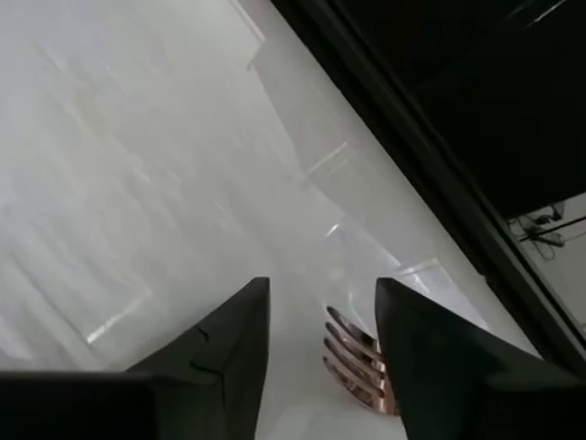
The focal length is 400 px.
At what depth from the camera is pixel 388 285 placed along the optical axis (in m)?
0.10

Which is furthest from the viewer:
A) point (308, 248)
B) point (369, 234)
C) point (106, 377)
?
point (369, 234)

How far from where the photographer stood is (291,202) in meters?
0.13

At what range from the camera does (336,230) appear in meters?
0.14

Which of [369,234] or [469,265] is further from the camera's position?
[469,265]

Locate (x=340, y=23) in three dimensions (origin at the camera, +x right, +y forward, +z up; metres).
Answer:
(0.021, 0.178, 0.088)

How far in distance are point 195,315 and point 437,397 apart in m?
0.06

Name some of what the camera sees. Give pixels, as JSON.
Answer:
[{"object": "copper fork", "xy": [357, 358]}]

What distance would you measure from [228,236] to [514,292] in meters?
0.16

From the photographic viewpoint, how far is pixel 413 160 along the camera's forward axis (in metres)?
0.18

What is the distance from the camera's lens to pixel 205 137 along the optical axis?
0.388 feet

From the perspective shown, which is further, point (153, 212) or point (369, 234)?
point (369, 234)

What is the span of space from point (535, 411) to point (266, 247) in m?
0.08

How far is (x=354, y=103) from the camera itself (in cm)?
17.2

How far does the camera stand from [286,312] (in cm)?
11.0

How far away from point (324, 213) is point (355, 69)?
0.08 m

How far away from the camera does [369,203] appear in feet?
0.50

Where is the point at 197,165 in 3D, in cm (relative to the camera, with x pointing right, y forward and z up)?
(-2.8, 11.3, 1.6)
